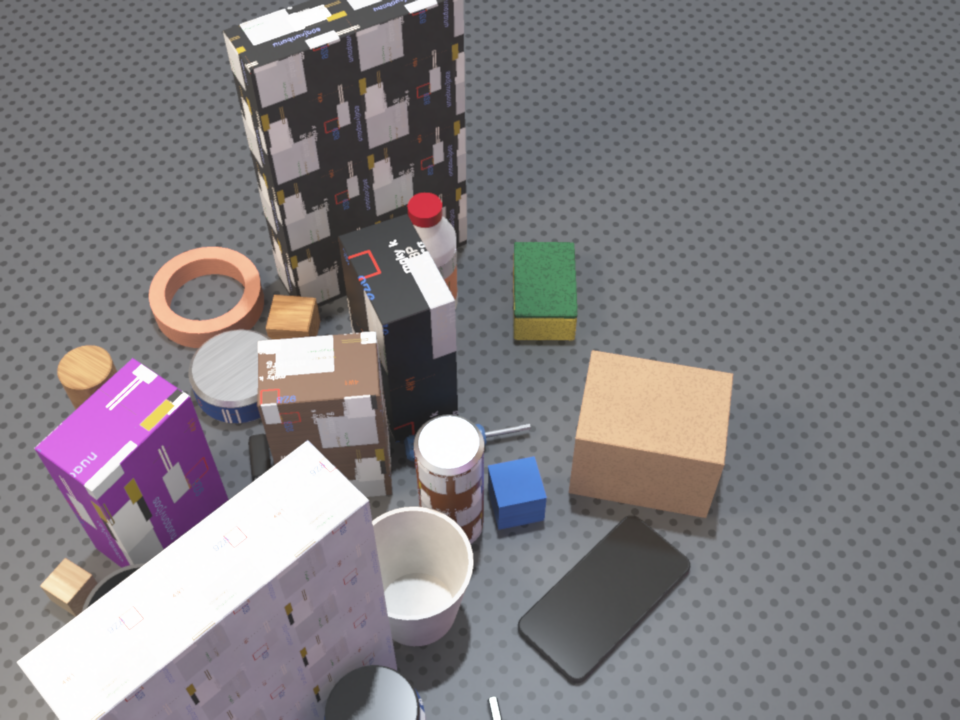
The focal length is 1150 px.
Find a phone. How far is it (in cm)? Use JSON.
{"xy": [603, 598], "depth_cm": 92.9}
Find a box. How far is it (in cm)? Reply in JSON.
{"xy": [651, 433], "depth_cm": 92.1}
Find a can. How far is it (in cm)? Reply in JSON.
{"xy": [228, 376], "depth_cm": 102.2}
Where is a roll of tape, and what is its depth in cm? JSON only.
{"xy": [196, 268], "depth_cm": 112.3}
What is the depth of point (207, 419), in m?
1.037
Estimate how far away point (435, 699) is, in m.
0.890
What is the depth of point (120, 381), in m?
0.862
